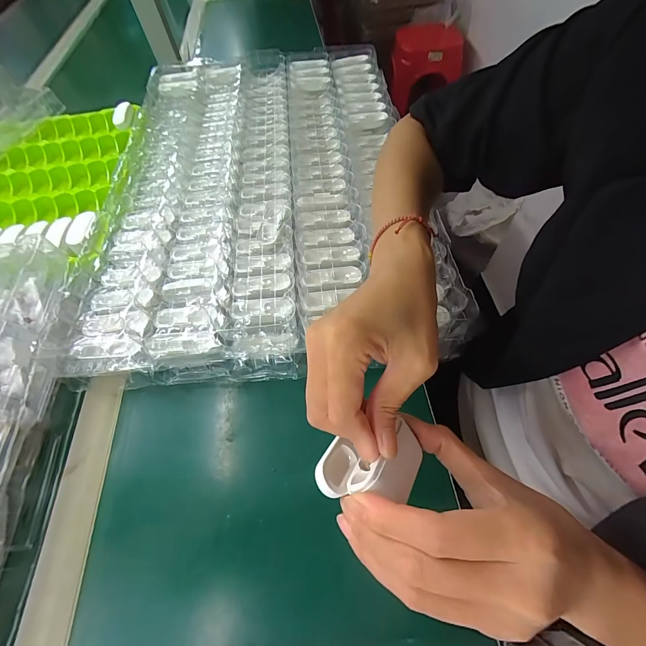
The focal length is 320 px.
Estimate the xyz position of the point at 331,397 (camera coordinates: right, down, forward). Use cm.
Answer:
(0.5, 3.8, 16.7)

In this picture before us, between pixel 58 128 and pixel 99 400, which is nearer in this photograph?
pixel 99 400

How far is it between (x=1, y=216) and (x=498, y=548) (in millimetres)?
710

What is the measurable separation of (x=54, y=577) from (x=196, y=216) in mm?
369

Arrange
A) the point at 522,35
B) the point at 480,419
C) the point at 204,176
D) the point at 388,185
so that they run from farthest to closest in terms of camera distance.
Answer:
the point at 522,35
the point at 204,176
the point at 480,419
the point at 388,185

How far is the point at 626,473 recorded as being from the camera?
0.223 metres

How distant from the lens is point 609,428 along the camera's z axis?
22.7 cm

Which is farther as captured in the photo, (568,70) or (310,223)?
(310,223)

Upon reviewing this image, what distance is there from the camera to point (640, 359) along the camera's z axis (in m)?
0.198

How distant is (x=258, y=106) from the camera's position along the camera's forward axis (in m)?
0.539

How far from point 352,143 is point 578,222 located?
0.361 m

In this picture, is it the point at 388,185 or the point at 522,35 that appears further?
the point at 522,35

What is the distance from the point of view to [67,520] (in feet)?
0.912

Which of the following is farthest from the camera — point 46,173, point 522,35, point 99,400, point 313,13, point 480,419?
point 522,35

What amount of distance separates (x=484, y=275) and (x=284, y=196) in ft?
3.182

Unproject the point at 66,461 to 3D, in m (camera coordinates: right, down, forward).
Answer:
(-0.239, 0.129, 0.300)

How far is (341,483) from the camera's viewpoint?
190 mm

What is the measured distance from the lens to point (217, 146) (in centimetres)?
47.4

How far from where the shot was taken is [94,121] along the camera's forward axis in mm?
603

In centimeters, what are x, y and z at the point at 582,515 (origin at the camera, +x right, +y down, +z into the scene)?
(22.4, 16.6, 27.8)

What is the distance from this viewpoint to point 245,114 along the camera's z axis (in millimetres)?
515

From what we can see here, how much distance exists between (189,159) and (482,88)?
378 millimetres

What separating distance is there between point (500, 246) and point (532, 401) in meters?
0.876
